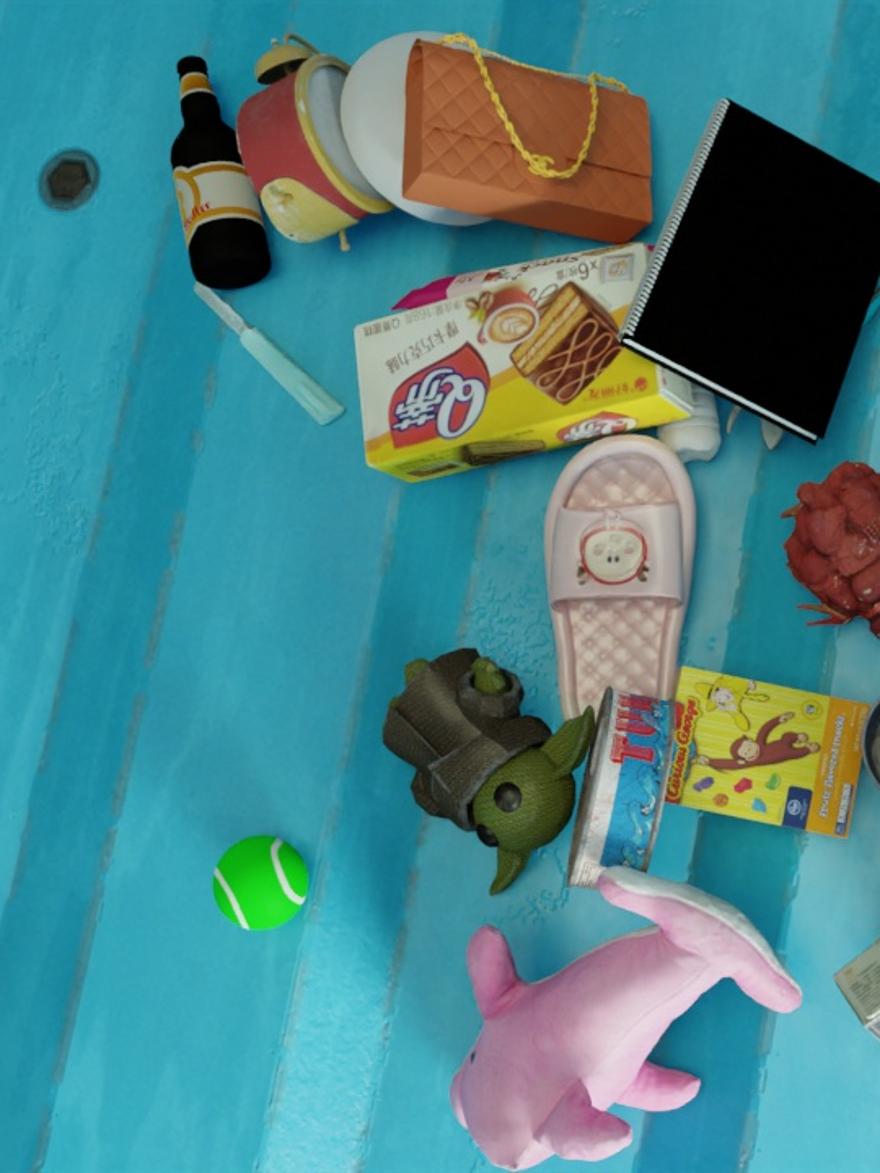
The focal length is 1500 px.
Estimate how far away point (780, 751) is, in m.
0.965
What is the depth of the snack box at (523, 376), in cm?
104.3
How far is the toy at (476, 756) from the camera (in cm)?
100.6
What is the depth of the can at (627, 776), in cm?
95.1
